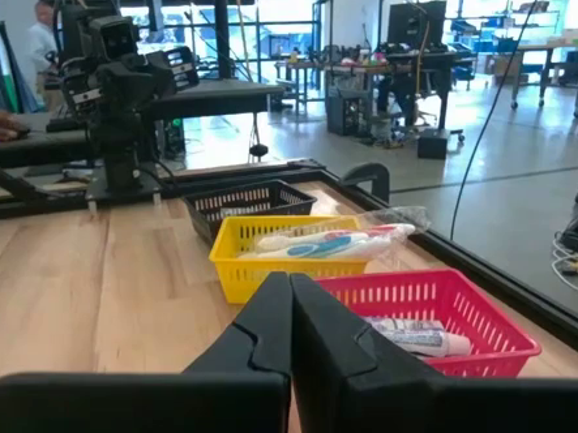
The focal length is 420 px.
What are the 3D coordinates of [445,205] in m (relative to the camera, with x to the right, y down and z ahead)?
(1.073, -0.077, 3.019)

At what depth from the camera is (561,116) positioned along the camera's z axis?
5370mm

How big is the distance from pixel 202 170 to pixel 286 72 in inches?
174.88

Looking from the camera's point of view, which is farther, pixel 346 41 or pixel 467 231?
pixel 346 41

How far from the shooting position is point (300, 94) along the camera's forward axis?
16.976 ft

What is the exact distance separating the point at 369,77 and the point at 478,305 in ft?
14.87

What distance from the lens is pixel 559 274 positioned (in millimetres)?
2136

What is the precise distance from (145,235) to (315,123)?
487.0 centimetres

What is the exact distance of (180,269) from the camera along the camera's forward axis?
49.3cm

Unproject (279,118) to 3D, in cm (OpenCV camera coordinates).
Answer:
(-12.4, -121.5, 524.0)

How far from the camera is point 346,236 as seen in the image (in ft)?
1.34

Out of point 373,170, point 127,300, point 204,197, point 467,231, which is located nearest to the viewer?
point 127,300

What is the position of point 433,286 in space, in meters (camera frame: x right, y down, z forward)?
(0.123, 0.060, 0.375)

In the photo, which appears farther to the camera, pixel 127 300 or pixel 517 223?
pixel 517 223

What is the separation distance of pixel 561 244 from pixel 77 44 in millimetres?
2621

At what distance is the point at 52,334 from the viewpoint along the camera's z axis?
14.75 inches

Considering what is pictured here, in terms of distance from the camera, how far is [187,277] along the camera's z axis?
47.7 cm

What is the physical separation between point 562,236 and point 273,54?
137.74 inches

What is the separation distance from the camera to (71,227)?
613mm

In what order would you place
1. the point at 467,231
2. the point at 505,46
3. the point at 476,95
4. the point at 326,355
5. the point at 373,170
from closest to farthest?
the point at 326,355 < the point at 373,170 < the point at 467,231 < the point at 505,46 < the point at 476,95

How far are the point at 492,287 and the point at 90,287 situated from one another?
427mm

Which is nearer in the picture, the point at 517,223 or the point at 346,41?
the point at 517,223

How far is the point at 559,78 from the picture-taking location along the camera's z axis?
5.39 m
